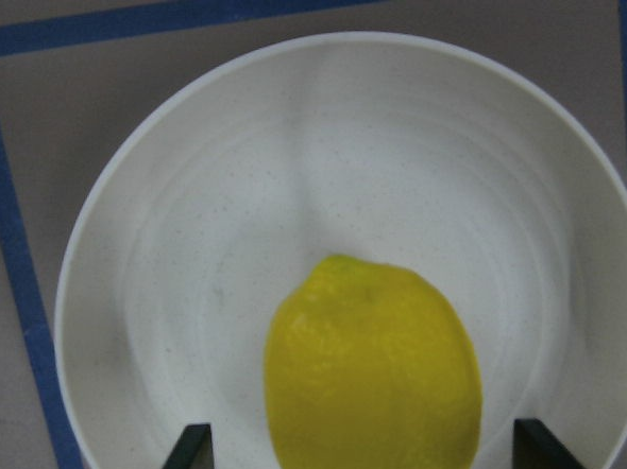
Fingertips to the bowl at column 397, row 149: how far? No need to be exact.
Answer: ~4 in
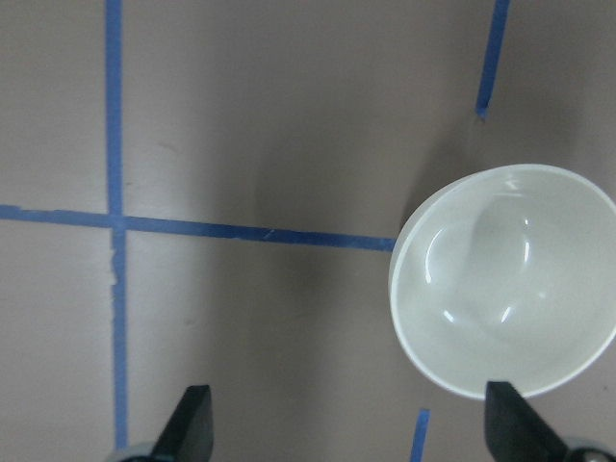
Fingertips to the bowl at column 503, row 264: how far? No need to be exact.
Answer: ~9 in
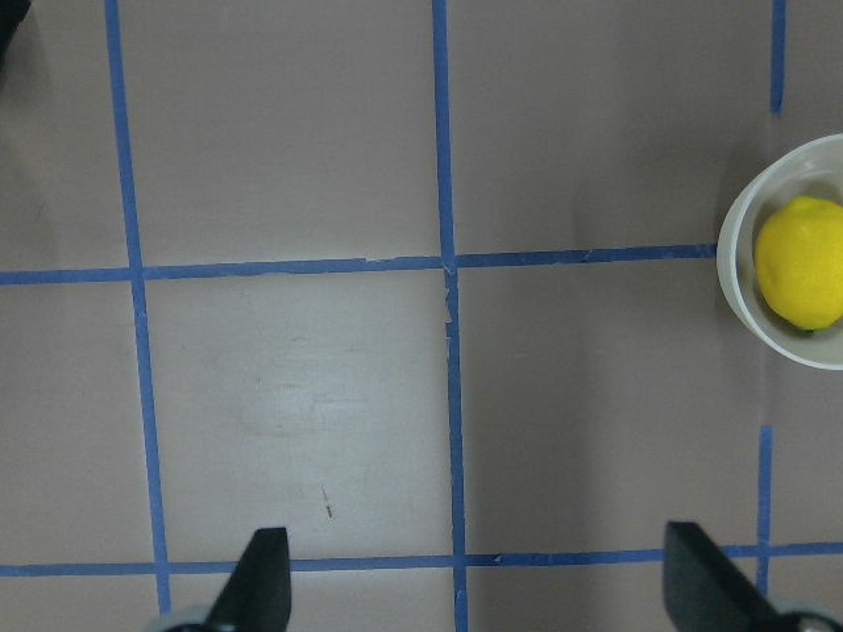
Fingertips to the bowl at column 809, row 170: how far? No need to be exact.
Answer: ~16 in
